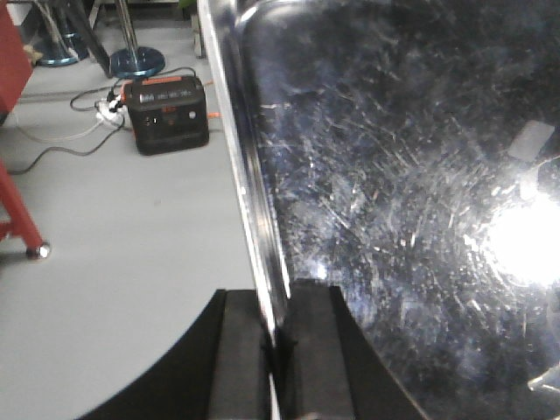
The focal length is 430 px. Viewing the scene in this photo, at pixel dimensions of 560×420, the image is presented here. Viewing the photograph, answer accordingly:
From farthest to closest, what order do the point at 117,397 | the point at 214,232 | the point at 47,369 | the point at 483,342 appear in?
the point at 214,232 > the point at 47,369 > the point at 483,342 > the point at 117,397

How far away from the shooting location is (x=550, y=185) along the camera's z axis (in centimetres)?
19.5

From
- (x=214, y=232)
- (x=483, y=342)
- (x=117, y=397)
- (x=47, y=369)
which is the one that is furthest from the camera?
(x=214, y=232)

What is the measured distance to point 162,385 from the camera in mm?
77

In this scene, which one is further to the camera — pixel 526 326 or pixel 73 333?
pixel 73 333

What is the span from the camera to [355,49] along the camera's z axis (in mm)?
202

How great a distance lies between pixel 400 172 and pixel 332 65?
59 mm

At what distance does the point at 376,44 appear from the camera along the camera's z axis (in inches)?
8.06

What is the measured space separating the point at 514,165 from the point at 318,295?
0.13m

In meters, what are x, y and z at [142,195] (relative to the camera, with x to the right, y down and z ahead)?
(-0.516, 0.023, 1.763)

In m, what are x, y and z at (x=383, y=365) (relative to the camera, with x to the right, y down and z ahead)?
(0.022, 0.033, 0.083)

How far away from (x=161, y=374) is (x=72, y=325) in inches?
56.30

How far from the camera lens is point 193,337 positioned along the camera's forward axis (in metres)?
0.09

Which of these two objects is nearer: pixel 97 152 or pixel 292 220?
pixel 292 220

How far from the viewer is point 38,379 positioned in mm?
1227

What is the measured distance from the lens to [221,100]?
0.17m

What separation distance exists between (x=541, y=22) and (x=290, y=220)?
0.580ft

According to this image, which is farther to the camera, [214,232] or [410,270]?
[214,232]

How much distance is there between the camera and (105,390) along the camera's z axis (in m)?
1.27

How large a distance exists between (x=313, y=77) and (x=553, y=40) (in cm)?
13.1

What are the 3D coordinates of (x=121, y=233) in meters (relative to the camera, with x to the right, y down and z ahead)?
(-0.556, 0.163, 1.631)

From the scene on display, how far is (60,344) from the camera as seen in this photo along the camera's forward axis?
1.28 metres

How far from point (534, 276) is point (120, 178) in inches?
71.47
